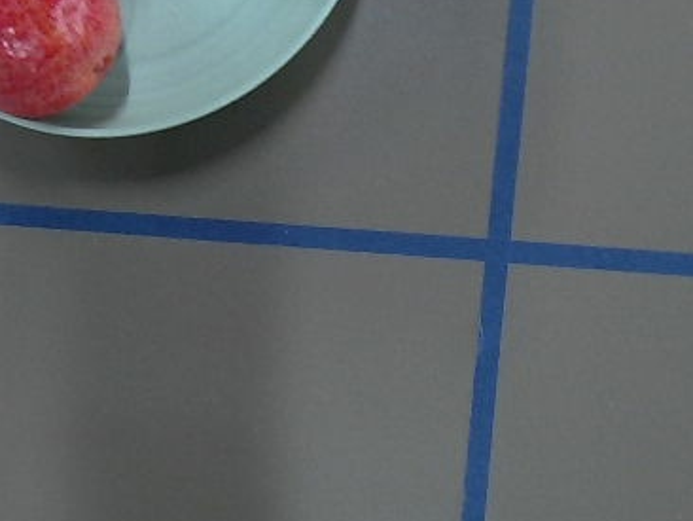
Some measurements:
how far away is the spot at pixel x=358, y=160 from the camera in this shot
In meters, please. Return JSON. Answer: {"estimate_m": 0.394}
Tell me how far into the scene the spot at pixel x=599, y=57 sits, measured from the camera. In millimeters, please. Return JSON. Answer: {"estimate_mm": 397}
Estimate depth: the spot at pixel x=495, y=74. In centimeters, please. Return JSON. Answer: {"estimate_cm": 39.6}
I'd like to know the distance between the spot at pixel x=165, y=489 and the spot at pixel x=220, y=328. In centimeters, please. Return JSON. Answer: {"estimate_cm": 7.7}
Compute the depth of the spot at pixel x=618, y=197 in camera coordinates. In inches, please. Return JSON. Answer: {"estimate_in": 15.6}
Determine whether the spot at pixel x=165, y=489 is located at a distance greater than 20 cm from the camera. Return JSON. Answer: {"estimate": true}
